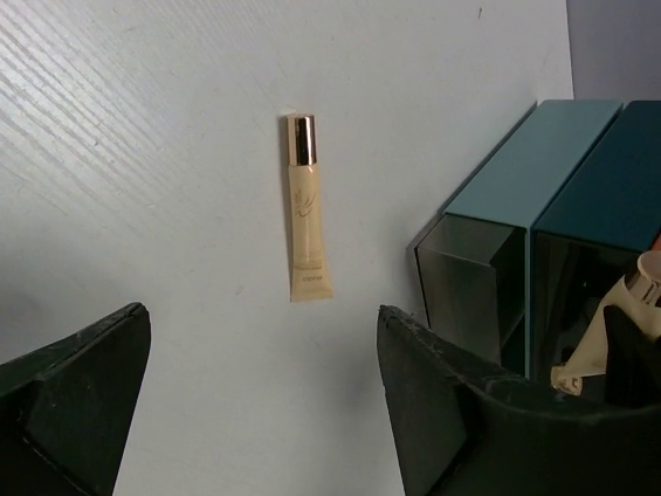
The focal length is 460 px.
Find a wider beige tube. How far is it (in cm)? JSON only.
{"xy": [311, 280], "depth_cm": 31.5}
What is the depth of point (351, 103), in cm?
31.4
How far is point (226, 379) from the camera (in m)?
0.300
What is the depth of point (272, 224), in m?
0.293
